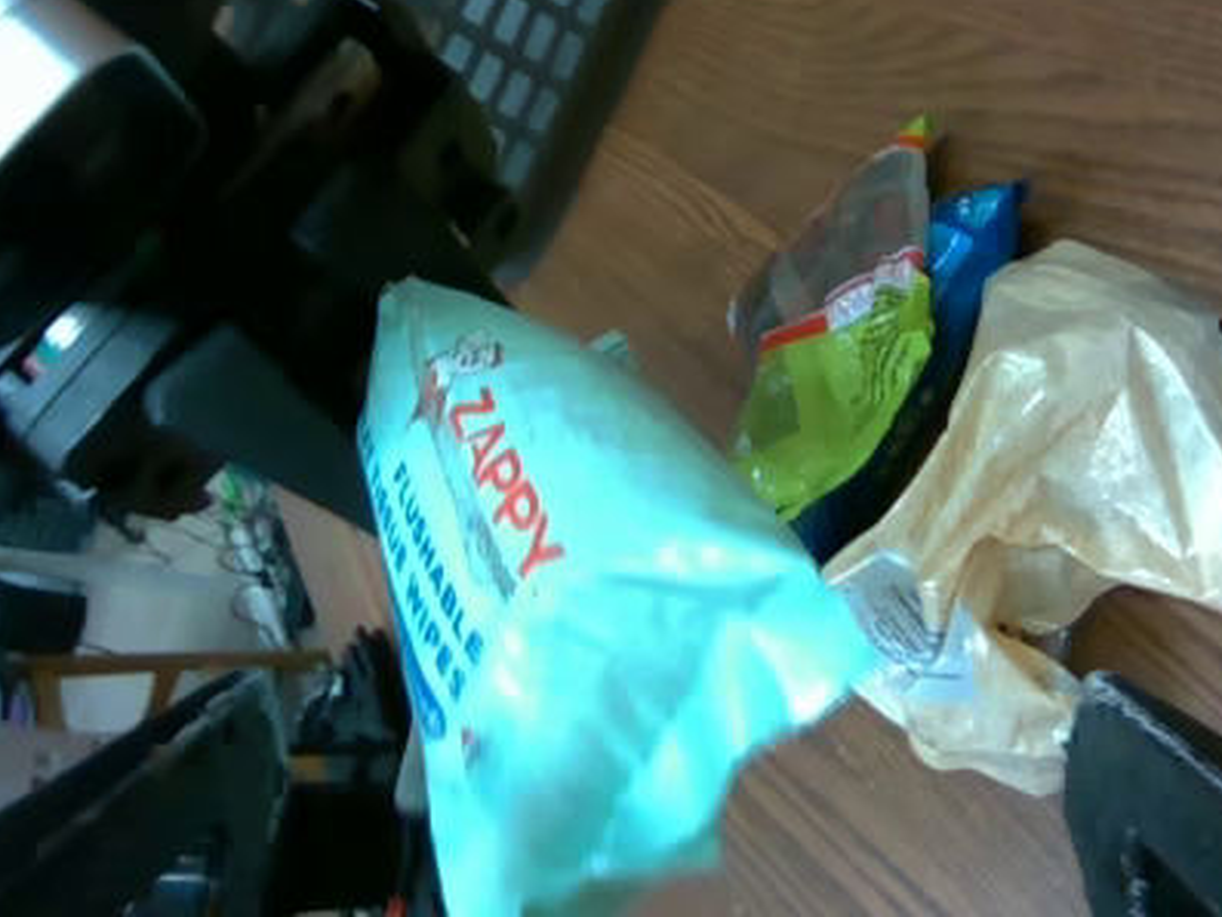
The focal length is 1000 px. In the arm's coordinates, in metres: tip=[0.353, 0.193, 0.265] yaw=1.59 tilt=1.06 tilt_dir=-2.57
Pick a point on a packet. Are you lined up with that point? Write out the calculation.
Packet: at (632, 638)
Going straight down, the gripper lands at: (677, 725)
Gap right in the image ≈ -0.002 m
Gap up in the image ≈ 0.008 m
Image right, in the arm's axes = (cos(yaw), sin(yaw)) = (cos(1.59), sin(1.59)) = (-0.019, 1.000)
Image up, in the arm's axes = (-sin(yaw), cos(yaw)) = (-1.000, -0.019)
Move = gap right × image right + gap up × image up = -0.002 × (-0.019, 1.000) + 0.008 × (-1.000, -0.019) = (-0.008, -0.002) m
Goal = tip + move = (0.353, 0.193) + (-0.008, -0.002) = (0.345, 0.191) m
Length of the move = √((-0.008)² + (-0.002)²) = 0.008 m
Lined up (within 0.02 m)? 0.008 < 0.02, so yes
